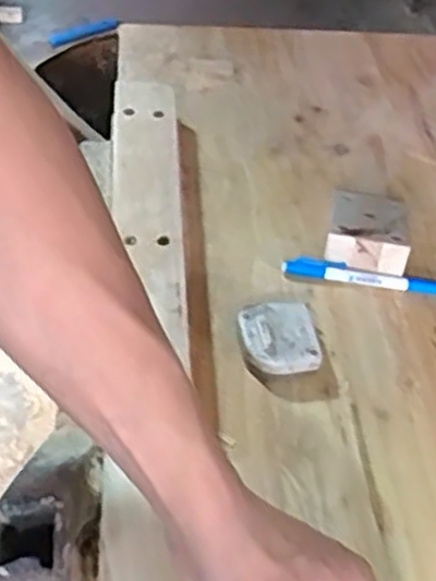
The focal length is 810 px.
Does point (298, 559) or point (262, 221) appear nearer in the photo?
point (298, 559)

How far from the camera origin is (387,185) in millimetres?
683

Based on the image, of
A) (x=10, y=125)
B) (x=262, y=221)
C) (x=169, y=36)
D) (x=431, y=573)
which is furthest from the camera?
(x=169, y=36)

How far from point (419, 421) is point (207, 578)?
210 mm

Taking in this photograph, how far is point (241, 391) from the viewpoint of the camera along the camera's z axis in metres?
0.53

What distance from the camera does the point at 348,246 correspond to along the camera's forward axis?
59.0 cm

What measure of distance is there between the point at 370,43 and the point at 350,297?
1.209ft

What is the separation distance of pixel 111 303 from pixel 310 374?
214 mm

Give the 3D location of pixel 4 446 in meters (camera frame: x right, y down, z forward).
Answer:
(-0.334, 0.243, 1.342)

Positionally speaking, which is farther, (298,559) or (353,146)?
(353,146)

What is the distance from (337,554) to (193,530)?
6.9cm

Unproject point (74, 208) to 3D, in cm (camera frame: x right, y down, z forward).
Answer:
(-6.2, -3.6, 35.6)

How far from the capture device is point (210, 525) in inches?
14.42

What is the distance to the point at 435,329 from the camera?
0.58 meters

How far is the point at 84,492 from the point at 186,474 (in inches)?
4.01

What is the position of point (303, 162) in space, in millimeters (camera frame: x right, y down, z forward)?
(75, -111, 696)

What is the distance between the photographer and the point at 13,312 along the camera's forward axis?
0.36 metres

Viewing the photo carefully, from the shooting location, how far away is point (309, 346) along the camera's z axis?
1.745 ft

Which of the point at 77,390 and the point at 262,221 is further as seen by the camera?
the point at 262,221

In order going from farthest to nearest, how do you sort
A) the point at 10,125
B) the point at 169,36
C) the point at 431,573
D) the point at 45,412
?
the point at 45,412, the point at 169,36, the point at 431,573, the point at 10,125

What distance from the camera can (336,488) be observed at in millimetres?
490

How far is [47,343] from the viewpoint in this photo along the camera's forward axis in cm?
36.4
